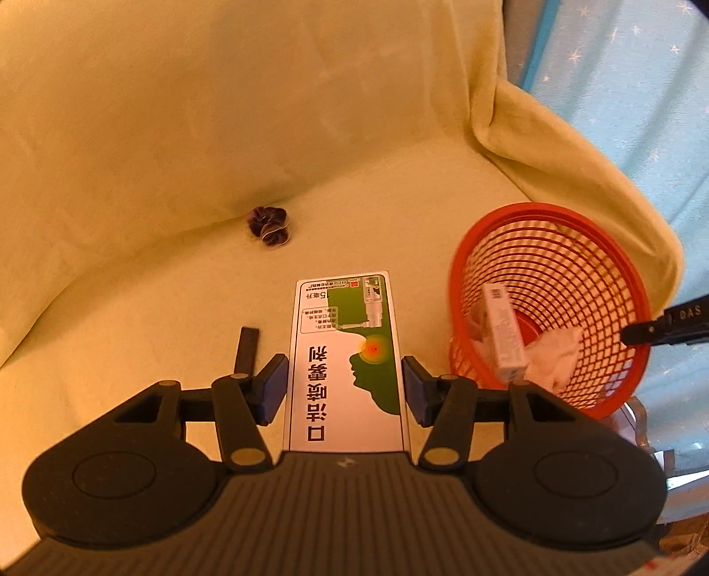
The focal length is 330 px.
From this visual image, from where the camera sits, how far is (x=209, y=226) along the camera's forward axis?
448mm

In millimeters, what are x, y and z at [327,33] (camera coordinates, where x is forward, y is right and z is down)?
(308, -22, -290)

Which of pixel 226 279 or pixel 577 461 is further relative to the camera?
pixel 226 279

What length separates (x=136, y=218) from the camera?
330mm

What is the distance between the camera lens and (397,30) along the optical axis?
35.7 centimetres

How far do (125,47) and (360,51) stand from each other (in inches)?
11.36

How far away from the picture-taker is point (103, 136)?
225 mm

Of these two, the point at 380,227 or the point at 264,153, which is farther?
the point at 380,227

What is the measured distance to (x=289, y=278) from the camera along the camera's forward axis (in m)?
0.423

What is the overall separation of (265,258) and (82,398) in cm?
32.4

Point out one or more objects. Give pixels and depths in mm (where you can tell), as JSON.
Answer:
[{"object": "dark scrunchie", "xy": [269, 226], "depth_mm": 422}, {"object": "orange mesh basket", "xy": [532, 208]}, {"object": "yellow backrest", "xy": [177, 133], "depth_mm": 285}, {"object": "small dark strip", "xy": [246, 350], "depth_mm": 362}, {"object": "white box", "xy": [505, 332]}]

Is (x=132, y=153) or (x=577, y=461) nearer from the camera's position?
(x=577, y=461)

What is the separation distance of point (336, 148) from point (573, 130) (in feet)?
1.418

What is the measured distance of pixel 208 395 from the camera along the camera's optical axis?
90mm

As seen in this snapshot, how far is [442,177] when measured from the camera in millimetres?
556

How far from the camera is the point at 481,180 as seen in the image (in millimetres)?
571

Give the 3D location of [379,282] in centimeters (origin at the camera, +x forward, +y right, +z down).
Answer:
(15.9, 1.6, 0.0)

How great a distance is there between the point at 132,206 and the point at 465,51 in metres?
0.565
